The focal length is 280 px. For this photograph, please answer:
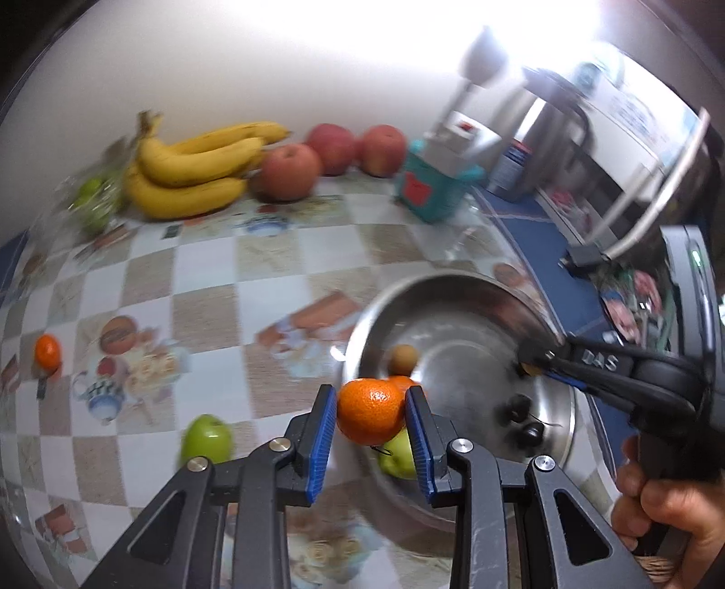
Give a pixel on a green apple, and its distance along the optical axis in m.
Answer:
(206, 439), 0.144 m

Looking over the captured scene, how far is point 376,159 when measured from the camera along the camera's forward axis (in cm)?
33.7

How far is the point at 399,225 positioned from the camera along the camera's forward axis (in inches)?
12.59

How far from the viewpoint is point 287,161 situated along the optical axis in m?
0.26

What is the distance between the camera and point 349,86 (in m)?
0.30

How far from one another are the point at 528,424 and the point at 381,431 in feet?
0.62

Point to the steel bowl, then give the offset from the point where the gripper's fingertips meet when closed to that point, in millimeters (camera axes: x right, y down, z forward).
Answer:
[457, 283], offset (88, -69, 129)

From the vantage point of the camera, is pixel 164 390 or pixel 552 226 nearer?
pixel 164 390

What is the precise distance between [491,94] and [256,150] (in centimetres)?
40.9

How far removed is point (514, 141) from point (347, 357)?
444 mm

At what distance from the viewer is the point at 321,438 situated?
0.08m

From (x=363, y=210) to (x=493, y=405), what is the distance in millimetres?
259

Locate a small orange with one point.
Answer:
(46, 351)

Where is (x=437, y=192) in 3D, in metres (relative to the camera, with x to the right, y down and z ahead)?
(0.081, -0.148, 0.295)

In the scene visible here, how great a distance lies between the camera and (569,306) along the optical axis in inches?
13.13

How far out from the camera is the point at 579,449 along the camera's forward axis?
225 millimetres

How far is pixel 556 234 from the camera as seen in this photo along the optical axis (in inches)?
16.97

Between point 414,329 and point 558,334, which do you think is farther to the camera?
point 558,334

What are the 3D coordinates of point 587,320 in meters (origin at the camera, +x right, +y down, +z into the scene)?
(0.342, 0.001, 0.332)

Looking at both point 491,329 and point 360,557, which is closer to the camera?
point 360,557
